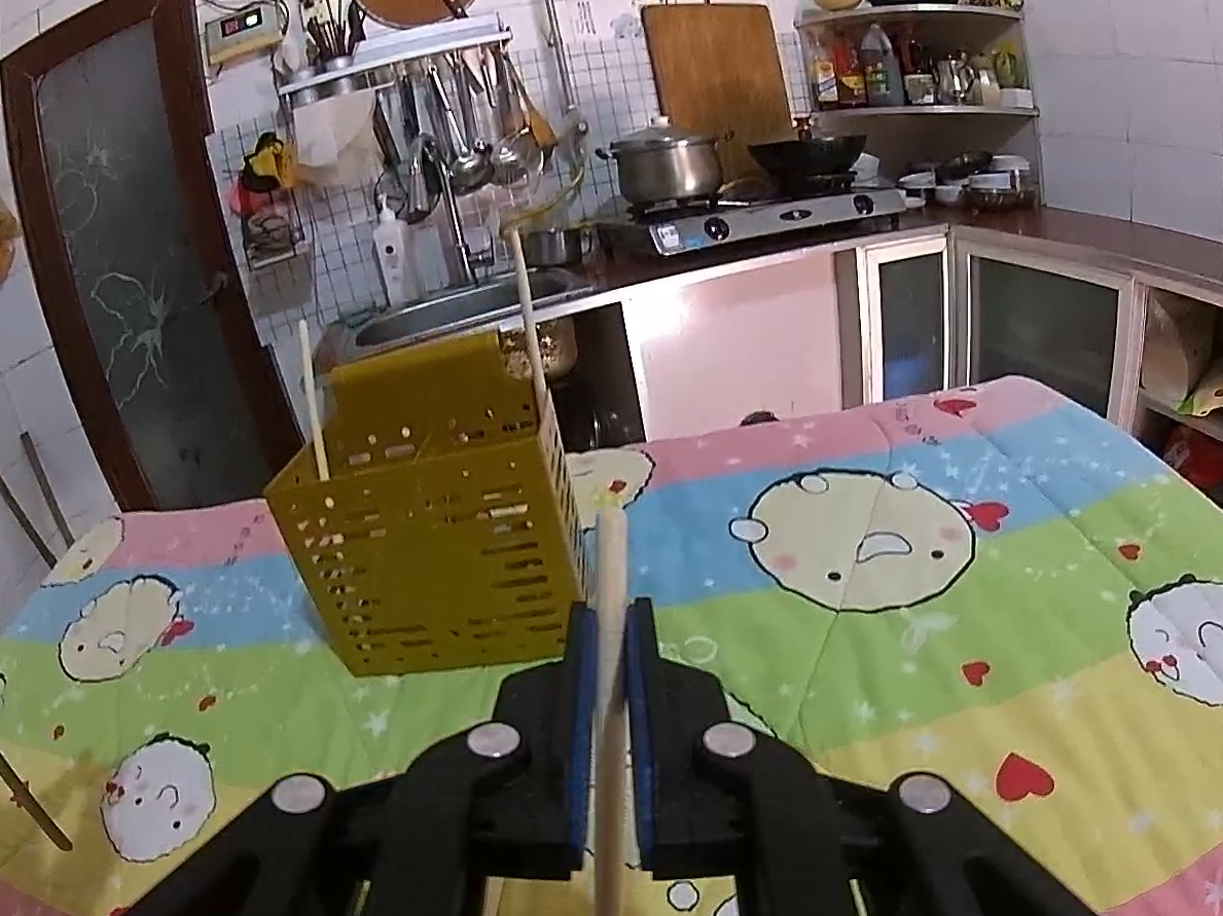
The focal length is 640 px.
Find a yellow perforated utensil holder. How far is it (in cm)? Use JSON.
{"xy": [435, 549], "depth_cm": 30.7}
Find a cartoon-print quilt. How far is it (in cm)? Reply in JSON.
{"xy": [977, 586], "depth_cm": 29.6}
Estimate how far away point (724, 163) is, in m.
1.585
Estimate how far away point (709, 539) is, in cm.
39.8
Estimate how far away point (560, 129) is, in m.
1.485
